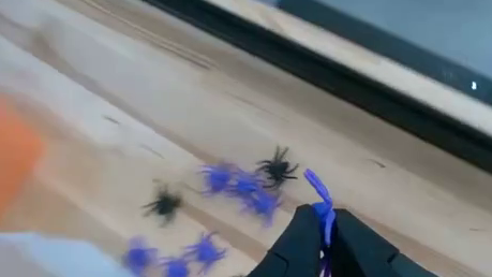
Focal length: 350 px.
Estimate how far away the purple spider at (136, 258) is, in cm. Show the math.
Real size ≈ 2.3 cm
Edges: (128, 270), (145, 246)
Size in pixels = √((145 − 128)² + (270 − 246)²) = 29 px
Depth = focal length × real size ÷ size in pixels = 350 × 2.3 ÷ 29 = 27.8 cm
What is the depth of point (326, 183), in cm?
26.4
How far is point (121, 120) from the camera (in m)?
0.30
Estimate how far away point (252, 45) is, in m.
0.29
